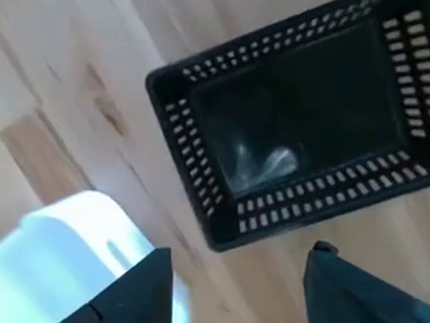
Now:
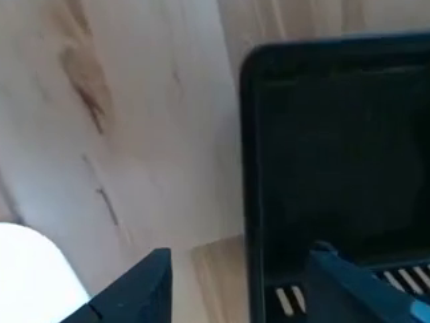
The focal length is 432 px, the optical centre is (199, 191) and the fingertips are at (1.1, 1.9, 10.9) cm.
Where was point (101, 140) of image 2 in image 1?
[123, 139]
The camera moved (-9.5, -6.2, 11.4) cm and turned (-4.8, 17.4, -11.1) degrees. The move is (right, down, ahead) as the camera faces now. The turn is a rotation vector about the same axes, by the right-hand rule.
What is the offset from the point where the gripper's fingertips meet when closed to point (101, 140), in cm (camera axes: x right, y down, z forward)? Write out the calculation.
In image 1: (123, 139)
Lens distortion: small
Without the rotation = (123, 139) rotated by (4.8, -17.4, 11.1) degrees = (-9, 65)
Parallax in x = -9 − 101 = -110 px
Pixels from centre = -9 − 199 = -208 px
Depth = (focal length × move right − pixels from centre × move ahead) ÷ parallax = (432 × (-9.5) − (-208) × 11.4) ÷ (-110) = (-4104 − (-2371.2)) ÷ (-110) = -1732.8 ÷ (-110) = 15.8 cm
Right of the camera = (x − centre x) × depth ÷ focal length = (101 − 199) × 15.8 ÷ 432 = -3.6 cm
Down from the camera = (y − centre y) × depth ÷ focal length = (140 − 191) × 15.8 ÷ 432 = -1.9 cm
Offset = (right, down, depth) − fingertips = (-3.6, -1.9, 15.8) − (1.1, 1.9, 10.9) = (-4.7, -3.8, 4.9) cm
Between the fingers? no
